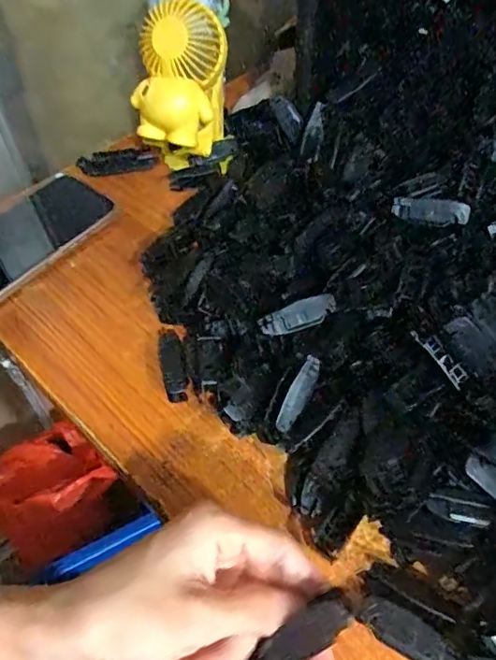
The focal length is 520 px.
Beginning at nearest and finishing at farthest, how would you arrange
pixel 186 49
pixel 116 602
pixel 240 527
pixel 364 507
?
pixel 116 602 → pixel 240 527 → pixel 364 507 → pixel 186 49

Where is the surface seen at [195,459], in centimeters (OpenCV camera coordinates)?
(-3.4, 8.3, 33.3)

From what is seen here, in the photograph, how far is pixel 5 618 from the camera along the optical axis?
0.230 m

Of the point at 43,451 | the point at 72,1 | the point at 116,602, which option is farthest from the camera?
the point at 43,451

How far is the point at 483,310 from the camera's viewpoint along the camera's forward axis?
308 millimetres

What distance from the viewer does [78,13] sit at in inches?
30.02

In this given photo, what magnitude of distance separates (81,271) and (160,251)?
0.239ft

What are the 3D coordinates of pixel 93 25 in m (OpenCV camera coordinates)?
(-0.232, -0.456, 0.779)

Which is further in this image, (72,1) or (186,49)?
(72,1)

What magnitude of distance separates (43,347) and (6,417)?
81.2cm

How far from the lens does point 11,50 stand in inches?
25.62

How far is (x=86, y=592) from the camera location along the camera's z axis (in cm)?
22.2

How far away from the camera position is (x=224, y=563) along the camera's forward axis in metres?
0.241

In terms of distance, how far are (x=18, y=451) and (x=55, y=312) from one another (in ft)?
1.715

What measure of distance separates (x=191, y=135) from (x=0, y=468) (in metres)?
0.655

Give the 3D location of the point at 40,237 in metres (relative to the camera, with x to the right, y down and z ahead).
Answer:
(-0.199, -0.088, 0.499)

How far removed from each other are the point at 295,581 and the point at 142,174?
39.4cm

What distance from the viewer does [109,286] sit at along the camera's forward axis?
428 mm

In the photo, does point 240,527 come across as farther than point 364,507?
No

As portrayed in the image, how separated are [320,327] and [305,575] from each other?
15.2cm

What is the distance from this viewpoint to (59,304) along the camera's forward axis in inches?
16.48

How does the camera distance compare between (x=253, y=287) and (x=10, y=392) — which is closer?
(x=253, y=287)

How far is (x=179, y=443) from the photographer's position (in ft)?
1.116
